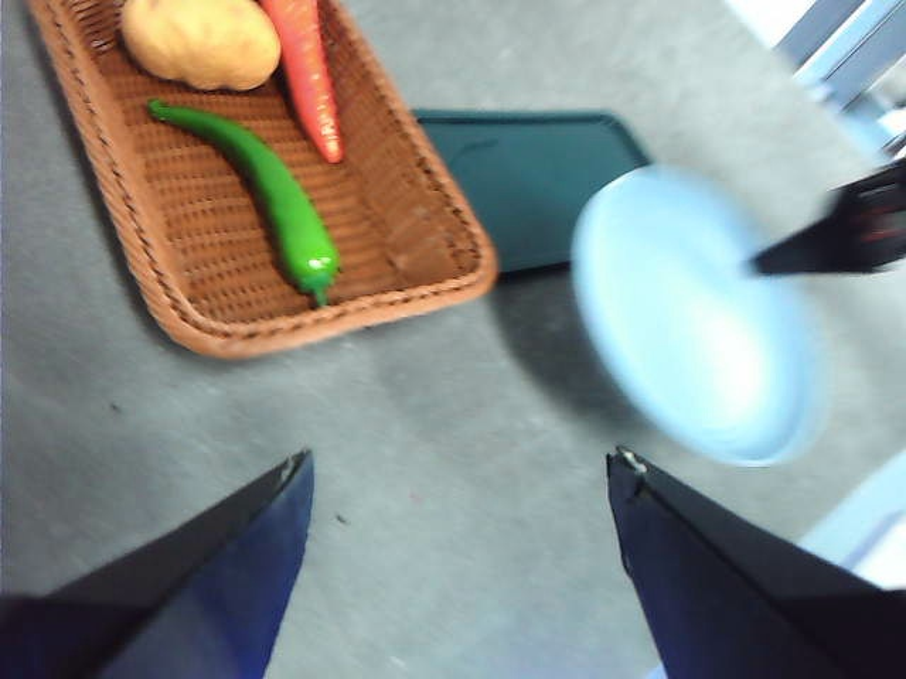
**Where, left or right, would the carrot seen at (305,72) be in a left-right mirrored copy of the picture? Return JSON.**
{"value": "right"}

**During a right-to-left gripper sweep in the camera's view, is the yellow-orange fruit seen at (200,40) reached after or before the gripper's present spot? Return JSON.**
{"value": "after"}

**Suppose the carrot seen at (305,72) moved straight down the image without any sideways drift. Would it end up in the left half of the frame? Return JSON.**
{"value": "yes"}

